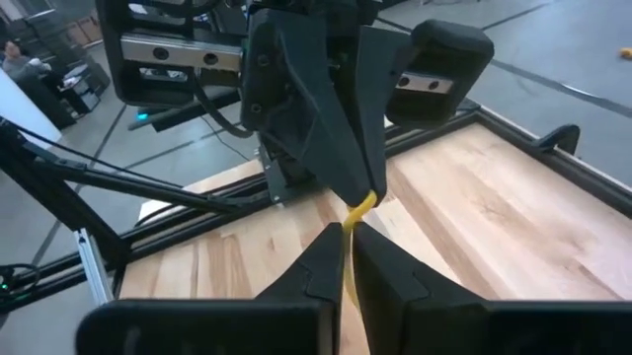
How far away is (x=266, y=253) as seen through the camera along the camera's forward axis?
51.9 centimetres

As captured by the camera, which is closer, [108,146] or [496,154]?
[496,154]

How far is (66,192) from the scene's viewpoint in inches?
19.09

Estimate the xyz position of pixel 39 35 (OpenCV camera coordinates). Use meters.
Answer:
(-3.428, -1.775, 3.914)

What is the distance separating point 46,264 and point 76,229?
0.611 feet

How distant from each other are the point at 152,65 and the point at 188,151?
2932 mm

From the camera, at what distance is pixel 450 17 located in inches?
144.21

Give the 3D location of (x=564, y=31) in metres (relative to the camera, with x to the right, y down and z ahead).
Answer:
(2.120, -1.278, 2.720)

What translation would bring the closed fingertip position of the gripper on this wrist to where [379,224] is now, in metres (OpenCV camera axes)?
(0.087, 0.051, 0.393)

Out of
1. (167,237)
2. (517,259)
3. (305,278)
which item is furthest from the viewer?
(167,237)

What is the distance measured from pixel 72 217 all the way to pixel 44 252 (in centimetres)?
230.6

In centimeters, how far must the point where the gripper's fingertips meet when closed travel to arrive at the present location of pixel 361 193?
1.5

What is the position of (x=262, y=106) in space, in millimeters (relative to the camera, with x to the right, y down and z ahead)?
(-26, -34, 150)

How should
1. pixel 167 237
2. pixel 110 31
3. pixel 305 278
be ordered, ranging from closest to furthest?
pixel 305 278 → pixel 110 31 → pixel 167 237

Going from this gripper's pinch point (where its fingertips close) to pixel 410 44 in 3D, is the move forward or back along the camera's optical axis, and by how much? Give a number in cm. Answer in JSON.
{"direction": "forward", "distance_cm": 4.2}

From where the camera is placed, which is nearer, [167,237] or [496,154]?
[496,154]

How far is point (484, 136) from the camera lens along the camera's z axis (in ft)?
1.94

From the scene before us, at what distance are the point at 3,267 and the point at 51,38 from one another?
190.33 inches

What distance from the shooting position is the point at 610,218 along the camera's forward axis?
0.41 m

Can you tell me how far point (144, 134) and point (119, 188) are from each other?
11.048 feet

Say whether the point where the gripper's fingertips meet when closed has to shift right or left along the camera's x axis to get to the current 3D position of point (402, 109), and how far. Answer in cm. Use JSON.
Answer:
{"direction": "right", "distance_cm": 4.2}

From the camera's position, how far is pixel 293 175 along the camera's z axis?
1.948ft

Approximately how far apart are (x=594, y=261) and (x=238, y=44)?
1.491ft

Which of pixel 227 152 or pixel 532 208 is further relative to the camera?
pixel 227 152

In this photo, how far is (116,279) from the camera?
0.57 meters

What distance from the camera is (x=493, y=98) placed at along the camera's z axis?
225.3 cm

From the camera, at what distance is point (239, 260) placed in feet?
1.72
